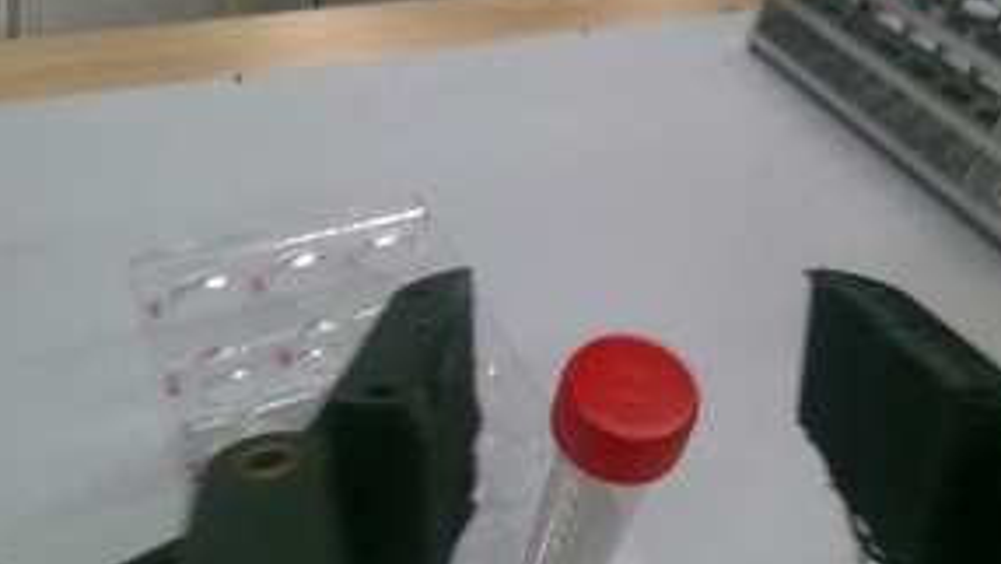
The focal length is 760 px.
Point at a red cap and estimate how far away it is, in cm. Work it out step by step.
Pixel: (628, 390)
Endpoints: (561, 389), (687, 431)
Size in the image = √((687 - 561)² + (431 - 389)²) = 133 px
Actual size ≈ 1.9 cm
Distance from the camera = focal length × actual size / size in the image = 760 × 1.9 / 133 = 10.9 cm
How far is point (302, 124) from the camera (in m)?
0.36
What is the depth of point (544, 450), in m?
0.17
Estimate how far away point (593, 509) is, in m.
0.10
